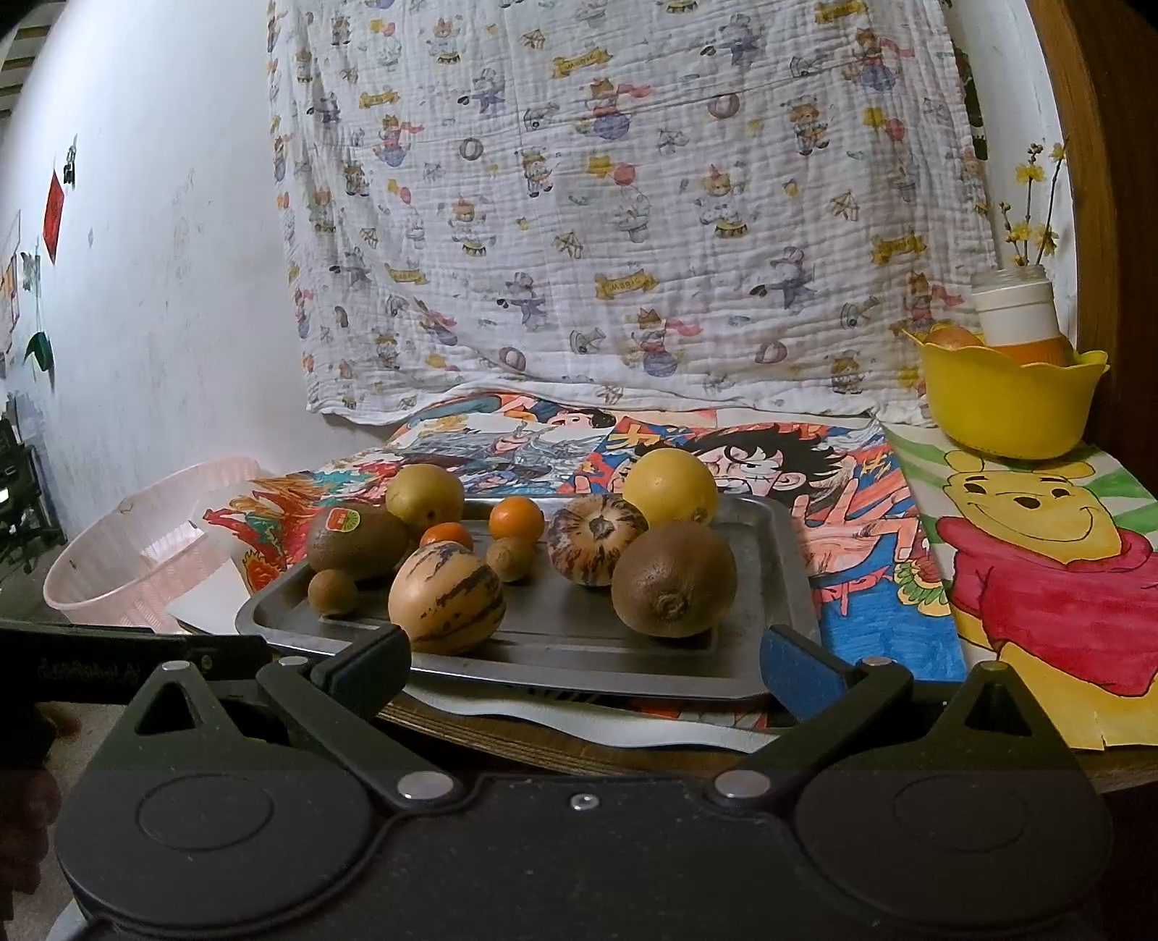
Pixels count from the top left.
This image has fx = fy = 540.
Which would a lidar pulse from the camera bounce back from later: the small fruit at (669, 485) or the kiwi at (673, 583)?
the small fruit
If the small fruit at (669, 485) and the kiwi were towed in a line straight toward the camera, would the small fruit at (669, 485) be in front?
no
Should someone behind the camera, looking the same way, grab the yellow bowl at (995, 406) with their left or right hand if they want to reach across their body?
left
